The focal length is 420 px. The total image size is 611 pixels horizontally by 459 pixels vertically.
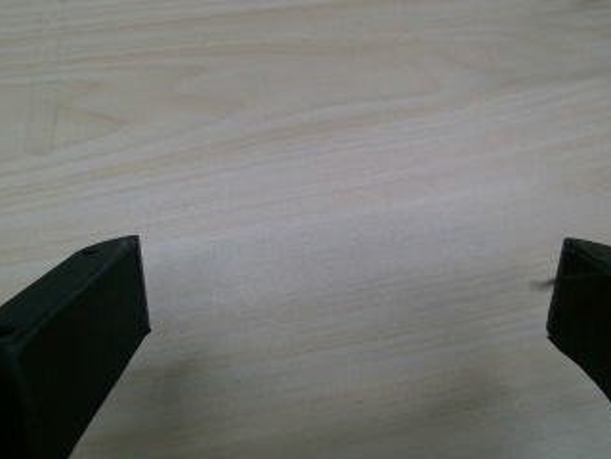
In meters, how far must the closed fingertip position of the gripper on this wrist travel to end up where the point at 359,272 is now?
0.011

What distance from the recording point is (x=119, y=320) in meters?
0.074

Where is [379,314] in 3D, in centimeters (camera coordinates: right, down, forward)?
(2.1, 2.4, 11.5)

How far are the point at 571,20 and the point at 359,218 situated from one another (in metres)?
0.141

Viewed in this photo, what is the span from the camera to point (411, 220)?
130 mm

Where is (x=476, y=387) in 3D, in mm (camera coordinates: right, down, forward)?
(44, 41, 106)

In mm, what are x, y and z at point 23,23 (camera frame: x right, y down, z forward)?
(-117, -85, 172)

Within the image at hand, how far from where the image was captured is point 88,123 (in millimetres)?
147

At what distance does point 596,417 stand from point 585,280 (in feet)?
0.162

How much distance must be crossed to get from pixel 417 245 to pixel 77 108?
12.9cm

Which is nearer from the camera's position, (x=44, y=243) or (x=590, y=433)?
(x=590, y=433)

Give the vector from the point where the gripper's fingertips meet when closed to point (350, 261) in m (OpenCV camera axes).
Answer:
(0.003, 0.002, 0.009)

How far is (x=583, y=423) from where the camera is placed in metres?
0.102

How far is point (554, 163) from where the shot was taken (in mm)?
141

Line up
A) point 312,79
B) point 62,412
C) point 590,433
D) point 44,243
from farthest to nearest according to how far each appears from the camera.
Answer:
1. point 312,79
2. point 44,243
3. point 590,433
4. point 62,412

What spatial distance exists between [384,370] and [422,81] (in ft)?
0.358

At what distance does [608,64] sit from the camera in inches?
6.49

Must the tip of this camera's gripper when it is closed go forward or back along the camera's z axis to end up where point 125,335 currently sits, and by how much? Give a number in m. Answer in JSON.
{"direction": "back", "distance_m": 0.037}

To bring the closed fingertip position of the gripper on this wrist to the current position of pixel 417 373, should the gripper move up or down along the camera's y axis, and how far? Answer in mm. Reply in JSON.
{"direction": "down", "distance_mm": 30}

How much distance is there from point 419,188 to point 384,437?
0.246ft

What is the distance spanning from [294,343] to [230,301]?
0.072 feet

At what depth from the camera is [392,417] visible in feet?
0.338

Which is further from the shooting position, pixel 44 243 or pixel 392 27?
pixel 392 27

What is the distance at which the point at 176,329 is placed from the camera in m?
0.113

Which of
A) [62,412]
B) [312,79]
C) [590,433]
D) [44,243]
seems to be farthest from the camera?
[312,79]

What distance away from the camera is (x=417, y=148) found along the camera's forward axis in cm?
14.3
